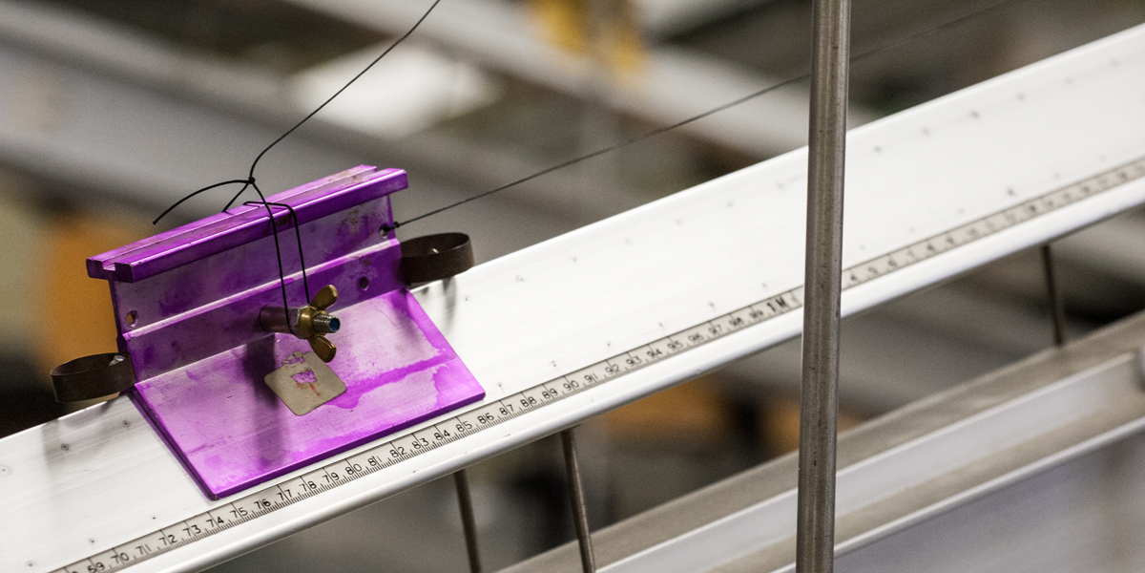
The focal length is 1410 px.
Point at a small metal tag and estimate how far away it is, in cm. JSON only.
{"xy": [304, 383], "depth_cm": 57.2}
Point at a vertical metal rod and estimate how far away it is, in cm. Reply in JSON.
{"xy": [1053, 297], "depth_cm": 79.3}
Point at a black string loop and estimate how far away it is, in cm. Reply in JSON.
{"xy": [299, 245], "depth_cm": 57.8}
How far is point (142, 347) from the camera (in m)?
0.55
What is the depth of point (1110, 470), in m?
0.71
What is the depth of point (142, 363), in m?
0.55
